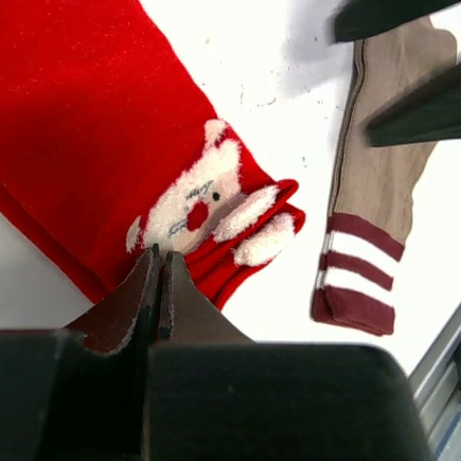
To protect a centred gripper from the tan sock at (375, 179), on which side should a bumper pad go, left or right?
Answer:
right
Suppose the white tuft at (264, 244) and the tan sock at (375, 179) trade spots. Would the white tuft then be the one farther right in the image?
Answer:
yes
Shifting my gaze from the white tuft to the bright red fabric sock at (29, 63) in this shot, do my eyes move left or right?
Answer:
left
